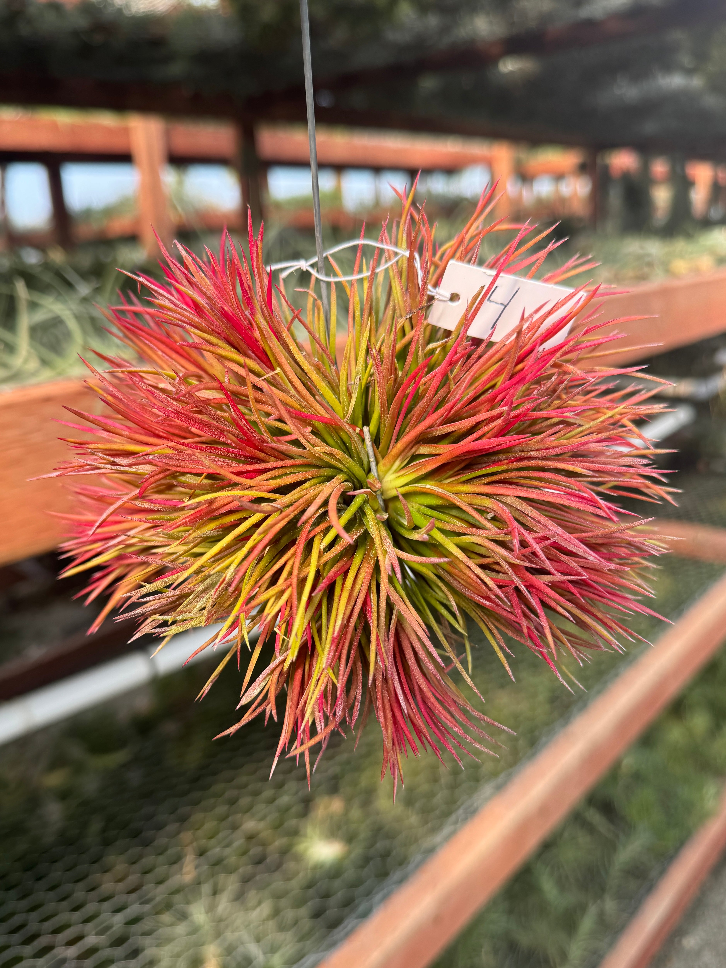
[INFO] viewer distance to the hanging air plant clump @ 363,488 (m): 0.231
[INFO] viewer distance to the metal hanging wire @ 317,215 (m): 0.249
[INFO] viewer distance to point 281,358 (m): 0.230
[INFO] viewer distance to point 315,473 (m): 0.229
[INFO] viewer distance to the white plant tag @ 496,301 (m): 0.250
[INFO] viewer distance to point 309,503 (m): 0.223
